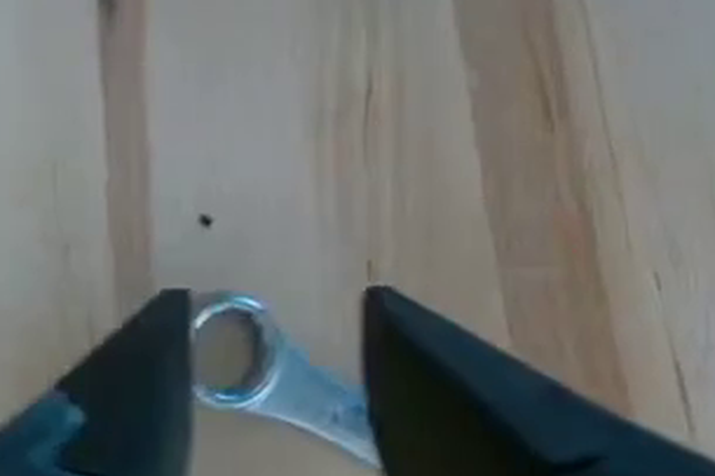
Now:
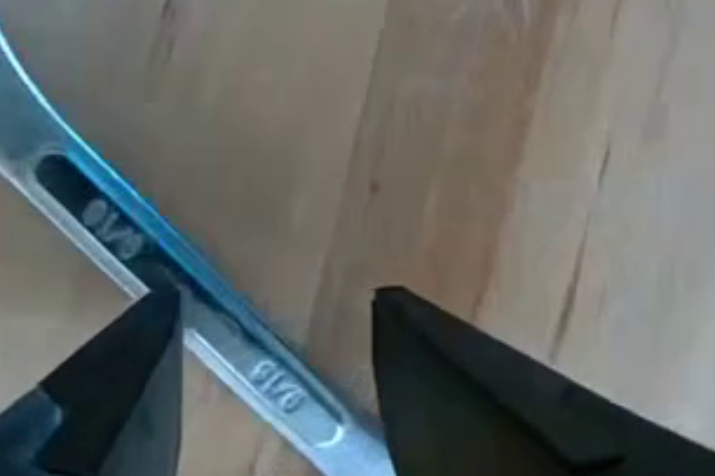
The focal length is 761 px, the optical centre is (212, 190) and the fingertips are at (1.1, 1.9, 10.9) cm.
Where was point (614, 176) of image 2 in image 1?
[668, 293]
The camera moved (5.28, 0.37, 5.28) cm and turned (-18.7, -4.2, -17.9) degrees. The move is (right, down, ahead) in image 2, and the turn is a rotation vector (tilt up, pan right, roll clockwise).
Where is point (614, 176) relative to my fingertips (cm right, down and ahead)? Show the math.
Match in image 1: (668, 293)
Lens distortion: small
Without the rotation = (668, 293) rotated by (18.7, 4.2, 17.9) degrees = (719, 194)
Parallax in x = 719 − 614 = 105 px
Pixels from centre = 719 − 212 = 507 px
Depth = (focal length × move right − pixels from centre × move ahead) ÷ parallax = (761 × 5.28 − 507 × 5.28) ÷ 105 = (4018.08 − 2676.96) ÷ 105 = 1341.12 ÷ 105 = 12.8 cm
Right of the camera = (x − centre x) × depth ÷ focal length = (614 − 212) × 12.8 ÷ 761 = 6.8 cm
Down from the camera = (y − centre y) × depth ÷ focal length = (176 − 190) × 12.8 ÷ 761 = -0.2 cm
Offset = (right, down, depth) − fingertips = (6.8, -0.2, 12.8) − (1.1, 1.9, 10.9) = (5.7, -2.1, 1.9) cm
Between the fingers? no
